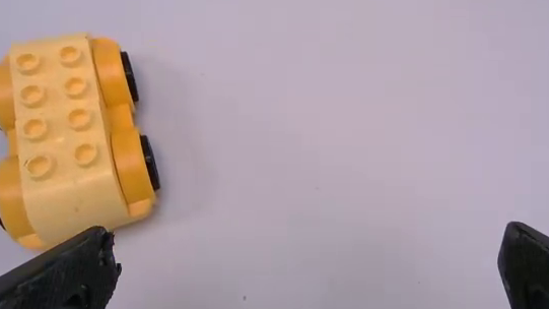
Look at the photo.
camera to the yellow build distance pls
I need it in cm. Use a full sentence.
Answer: The distance between the lens and the yellow build is 15.2 cm.
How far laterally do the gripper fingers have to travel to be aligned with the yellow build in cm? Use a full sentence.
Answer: Measured sideways from the fingers, the position of the yellow build is 8.8 cm to the left.
